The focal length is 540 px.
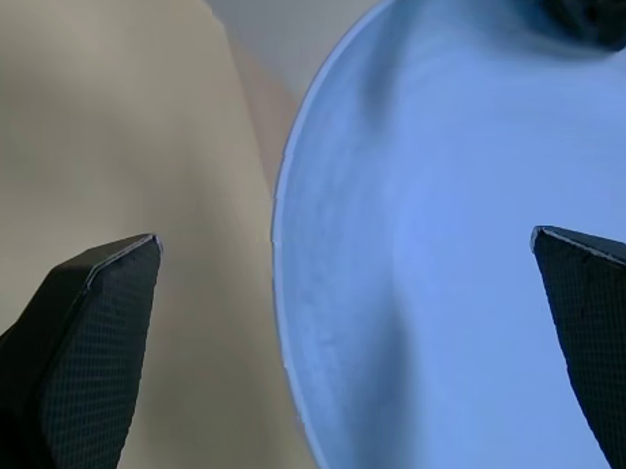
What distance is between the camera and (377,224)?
131 millimetres

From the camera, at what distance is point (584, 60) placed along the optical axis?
0.165 meters

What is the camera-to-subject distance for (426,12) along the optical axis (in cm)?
13.9

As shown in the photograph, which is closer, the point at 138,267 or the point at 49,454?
the point at 49,454

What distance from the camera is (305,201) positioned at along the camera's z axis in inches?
4.60

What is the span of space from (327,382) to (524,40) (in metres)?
0.118

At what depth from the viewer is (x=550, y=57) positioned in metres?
0.162

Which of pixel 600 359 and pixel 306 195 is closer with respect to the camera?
pixel 600 359

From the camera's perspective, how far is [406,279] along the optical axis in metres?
0.131

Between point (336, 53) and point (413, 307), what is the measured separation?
0.062 meters

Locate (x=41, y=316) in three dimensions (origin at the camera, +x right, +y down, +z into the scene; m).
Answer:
(-0.034, 0.010, 0.066)

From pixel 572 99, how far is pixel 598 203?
3.2 centimetres

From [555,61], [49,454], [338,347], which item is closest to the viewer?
[49,454]

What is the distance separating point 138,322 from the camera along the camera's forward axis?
9.0 cm

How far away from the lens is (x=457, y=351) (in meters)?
0.125

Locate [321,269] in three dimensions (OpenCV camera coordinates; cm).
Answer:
(0.2, 0.8, 11.8)

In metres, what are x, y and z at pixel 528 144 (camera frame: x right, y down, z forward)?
(0.062, -0.026, 0.157)

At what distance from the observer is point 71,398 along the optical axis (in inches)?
2.51

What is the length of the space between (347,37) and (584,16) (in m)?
0.087

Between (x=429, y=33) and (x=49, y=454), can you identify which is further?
(x=429, y=33)

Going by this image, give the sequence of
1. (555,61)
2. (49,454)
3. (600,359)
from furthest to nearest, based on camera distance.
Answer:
(555,61), (600,359), (49,454)

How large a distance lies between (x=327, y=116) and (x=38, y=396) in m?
0.086

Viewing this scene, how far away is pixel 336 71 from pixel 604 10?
0.321ft
